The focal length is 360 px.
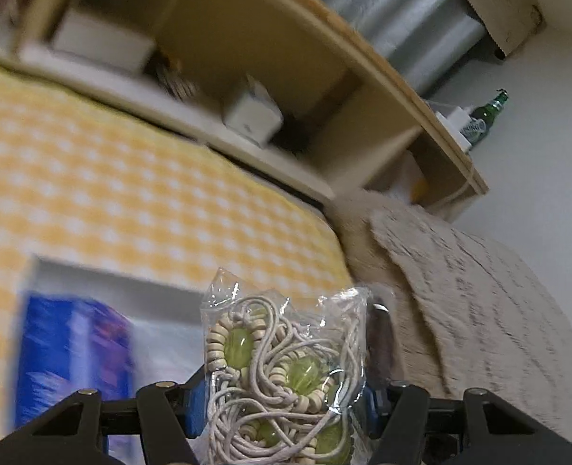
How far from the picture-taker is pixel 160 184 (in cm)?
43.7

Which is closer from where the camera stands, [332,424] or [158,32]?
[332,424]

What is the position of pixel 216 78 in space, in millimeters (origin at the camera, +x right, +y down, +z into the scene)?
(-152, -350, 735)

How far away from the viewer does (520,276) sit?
56.6 centimetres

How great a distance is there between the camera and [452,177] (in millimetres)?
924

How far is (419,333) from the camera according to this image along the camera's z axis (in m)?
0.50

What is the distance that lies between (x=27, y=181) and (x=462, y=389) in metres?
0.61

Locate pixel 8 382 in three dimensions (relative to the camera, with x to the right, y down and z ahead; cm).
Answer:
(-15.8, 7.7, 14.1)

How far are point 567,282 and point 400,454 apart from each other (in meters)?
0.85

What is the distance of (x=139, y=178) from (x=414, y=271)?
427 mm

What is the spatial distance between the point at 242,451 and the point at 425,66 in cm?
108.9

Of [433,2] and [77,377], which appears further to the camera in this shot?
[433,2]

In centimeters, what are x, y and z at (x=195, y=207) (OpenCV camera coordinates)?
(-11.7, -3.5, 45.5)

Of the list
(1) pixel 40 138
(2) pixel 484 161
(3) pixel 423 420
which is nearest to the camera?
(3) pixel 423 420

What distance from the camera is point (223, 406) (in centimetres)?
11.1

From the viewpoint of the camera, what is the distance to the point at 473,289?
0.49 metres

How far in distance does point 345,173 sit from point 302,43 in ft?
1.06

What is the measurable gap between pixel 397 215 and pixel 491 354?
0.30 meters

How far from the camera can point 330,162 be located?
84.1 cm

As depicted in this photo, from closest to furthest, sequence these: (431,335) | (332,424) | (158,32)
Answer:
(332,424) < (431,335) < (158,32)

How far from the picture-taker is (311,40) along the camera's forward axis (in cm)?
73.5

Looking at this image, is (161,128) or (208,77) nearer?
(161,128)

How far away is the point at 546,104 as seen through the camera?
77.9 cm
